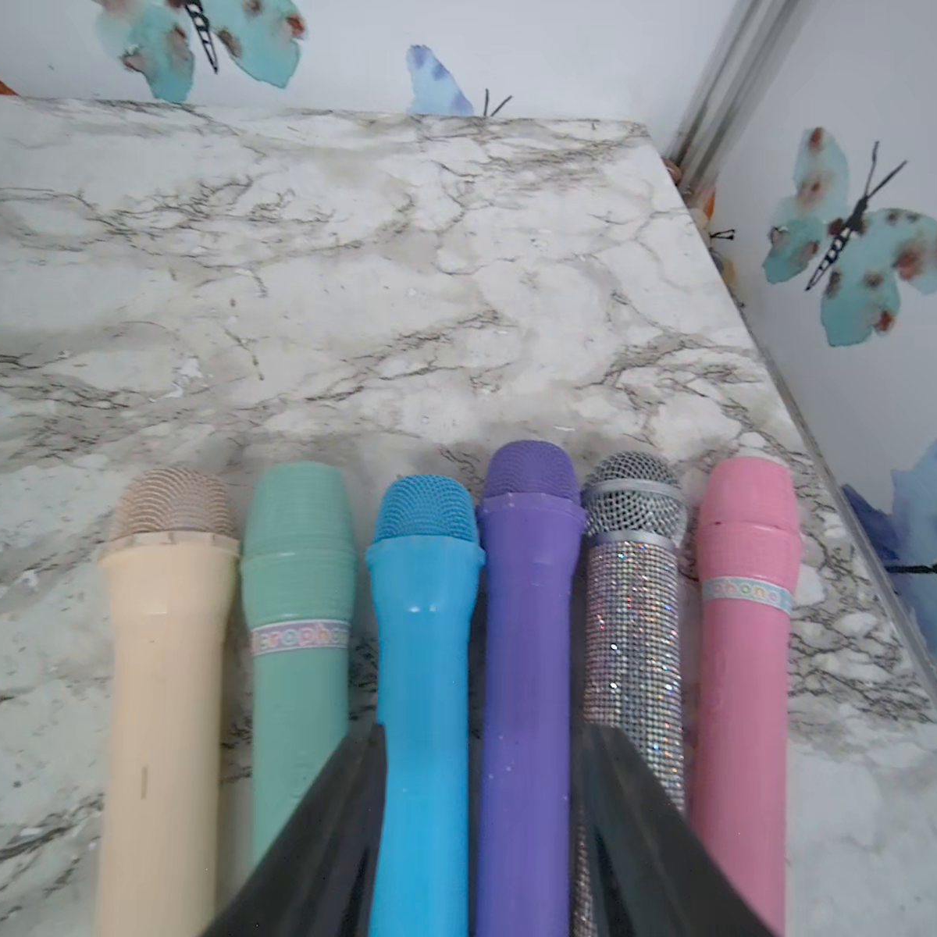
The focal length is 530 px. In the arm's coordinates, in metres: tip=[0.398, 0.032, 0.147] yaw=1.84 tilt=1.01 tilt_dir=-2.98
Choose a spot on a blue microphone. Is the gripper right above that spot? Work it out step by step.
Blue microphone: at (422, 650)
Spot straight below the gripper: (420, 780)
Error right in the image ≈ -0.001 m
Error up in the image ≈ 0.040 m
Image right, in the arm's axes = (cos(yaw), sin(yaw)) = (cos(1.84), sin(1.84)) = (-0.266, 0.964)
Image up, in the arm's axes = (-sin(yaw), cos(yaw)) = (-0.964, -0.266)
Move = error right × image right + error up × image up = -0.001 × (-0.266, 0.964) + 0.040 × (-0.964, -0.266) = (-0.038, -0.012) m
New position = tip + move = (0.398, 0.032) + (-0.038, -0.012) = (0.360, 0.020) m
Length of the move = √((-0.038)² + (-0.012)²) = 0.040 m
Lined up (within 0.02 m)? 0.040 ≥ 0.02, so no
